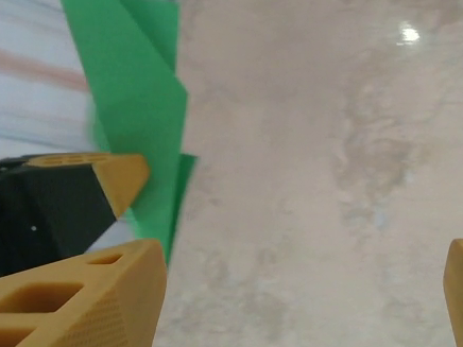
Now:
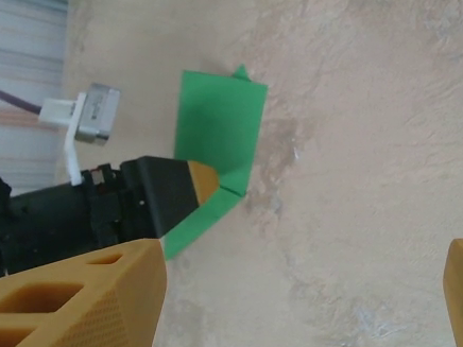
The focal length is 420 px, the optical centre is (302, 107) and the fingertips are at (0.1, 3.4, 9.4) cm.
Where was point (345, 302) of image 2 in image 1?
[445, 331]
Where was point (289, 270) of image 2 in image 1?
[385, 286]
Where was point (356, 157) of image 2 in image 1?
out of view
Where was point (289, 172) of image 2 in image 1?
[397, 192]
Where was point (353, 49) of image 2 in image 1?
out of view
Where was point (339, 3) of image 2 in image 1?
out of view
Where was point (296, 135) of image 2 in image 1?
[410, 158]
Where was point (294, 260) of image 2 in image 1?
[392, 278]
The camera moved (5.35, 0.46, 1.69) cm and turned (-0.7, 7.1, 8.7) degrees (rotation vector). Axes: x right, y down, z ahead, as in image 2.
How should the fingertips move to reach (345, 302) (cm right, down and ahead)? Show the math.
In image 1: (445, 331)
Lens distortion: small
Corrected for the turn = (445, 331) rotated by (0.7, -7.1, -8.7) degrees = (419, 297)
Parallax in x = 419 - 345 = 74 px
Pixels from centre = 419 - 302 = 117 px
Depth = (focal length · move right - pixels from centre · move ahead) / parallax = (420 · 5.35 - 117 · 1.69) / 74 = (2247 - 197.73) / 74 = 2049.27 / 74 = 27.7 cm
Right of the camera = (x - centre x) · depth / focal length = (345 - 302) · 27.7 / 420 = 2.8 cm
Down from the camera = (y - centre y) · depth / focal length = (302 - 107) · 27.7 / 420 = 12.9 cm
Offset = (right, down, depth) - fingertips = (2.8, 12.9, 27.7) - (0.1, 3.4, 9.4) = (2.7, 9.5, 18.3) cm
Between the fingers? no
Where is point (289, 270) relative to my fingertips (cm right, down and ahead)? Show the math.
In image 1: (385, 286)
Lens distortion: small
Corrected for the turn = (385, 286) rotated by (0.7, -7.1, -8.7) degrees = (357, 266)
Parallax in x = 357 - 289 = 68 px
Pixels from centre = 357 - 302 = 55 px
Depth = (focal length · move right - pixels from centre · move ahead) / parallax = (420 · 5.35 - 55 · 1.69) / 68 = (2247 - 92.95) / 68 = 2154.05 / 68 = 31.7 cm
Right of the camera = (x - centre x) · depth / focal length = (289 - 302) · 31.7 / 420 = -1.0 cm
Down from the camera = (y - centre y) · depth / focal length = (270 - 107) · 31.7 / 420 = 12.3 cm
Offset = (right, down, depth) - fingertips = (-1.0, 12.3, 31.7) - (0.1, 3.4, 9.4) = (-1.1, 8.9, 22.3) cm
Between the fingers? no
